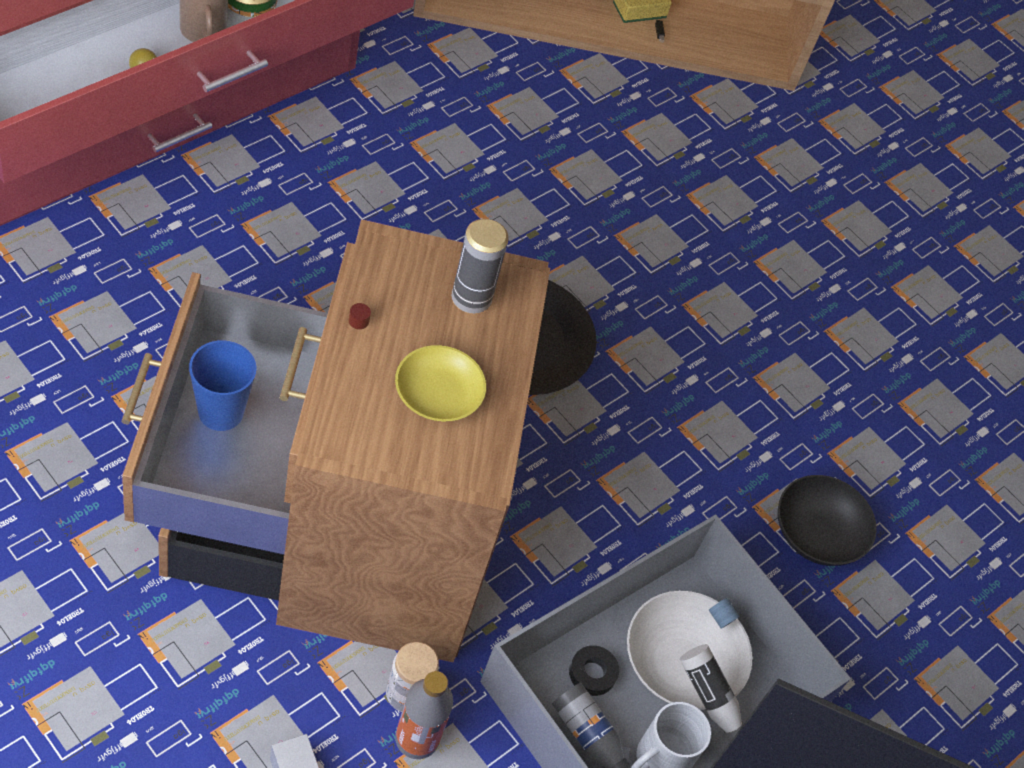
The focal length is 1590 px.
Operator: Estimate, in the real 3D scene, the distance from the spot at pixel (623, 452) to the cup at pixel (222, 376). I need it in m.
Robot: approx. 0.65 meters
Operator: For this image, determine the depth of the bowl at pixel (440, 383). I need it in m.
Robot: approx. 1.98 meters
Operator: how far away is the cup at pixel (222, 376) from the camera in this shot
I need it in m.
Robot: approx. 2.21 meters
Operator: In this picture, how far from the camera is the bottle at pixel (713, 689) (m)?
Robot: approx. 2.18 meters
